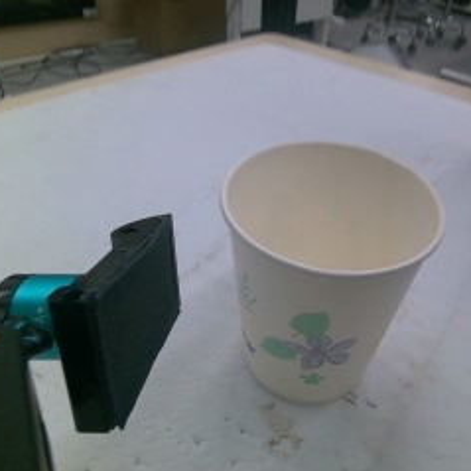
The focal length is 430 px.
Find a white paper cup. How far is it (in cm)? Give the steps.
Pixel: (334, 211)
Edge pixels: (247, 360), (365, 151)
Span in pixels = sqrt((365 - 247)^2 + (360 - 151)^2) = 240 px
Real span: about 9.1 cm
Distance = focal length * real span / span in pixels = 430 * 9.1 / 240 = 16.3 cm
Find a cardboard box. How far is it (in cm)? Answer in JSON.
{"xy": [178, 24], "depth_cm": 234.8}
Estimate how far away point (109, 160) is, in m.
0.29
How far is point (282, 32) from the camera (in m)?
1.30
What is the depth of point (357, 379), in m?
0.17
